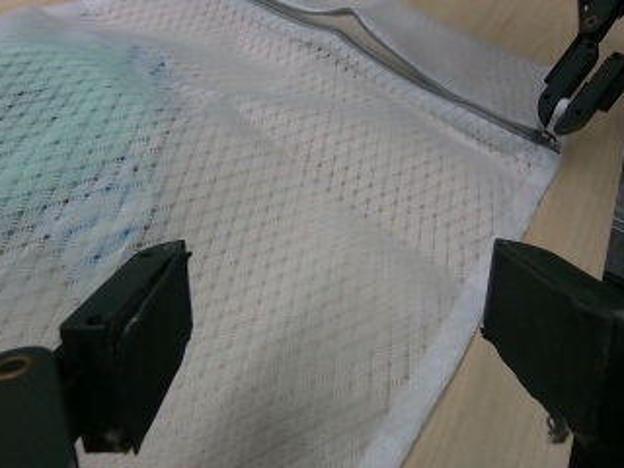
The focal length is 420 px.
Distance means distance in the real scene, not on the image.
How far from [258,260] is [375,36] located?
188 millimetres

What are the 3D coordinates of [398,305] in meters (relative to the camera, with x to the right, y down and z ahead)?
(0.035, 0.029, 0.171)

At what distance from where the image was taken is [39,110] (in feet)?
0.587

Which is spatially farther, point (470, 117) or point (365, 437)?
point (470, 117)

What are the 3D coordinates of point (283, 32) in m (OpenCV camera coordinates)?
(-0.019, -0.132, 0.275)

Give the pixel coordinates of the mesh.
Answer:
(303, 195)

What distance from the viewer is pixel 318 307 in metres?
0.165

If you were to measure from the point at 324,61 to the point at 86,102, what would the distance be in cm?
13.9

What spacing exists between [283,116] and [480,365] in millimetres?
152

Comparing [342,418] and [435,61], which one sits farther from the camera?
[435,61]

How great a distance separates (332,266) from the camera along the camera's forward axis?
0.581 ft

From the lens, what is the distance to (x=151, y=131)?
0.638 ft

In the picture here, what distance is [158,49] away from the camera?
0.246m

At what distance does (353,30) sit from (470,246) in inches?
6.84

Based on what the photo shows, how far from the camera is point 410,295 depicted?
17.5cm

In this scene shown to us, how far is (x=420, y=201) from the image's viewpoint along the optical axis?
20.5cm

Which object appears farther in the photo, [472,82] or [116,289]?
[472,82]

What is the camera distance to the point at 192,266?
16.7 cm
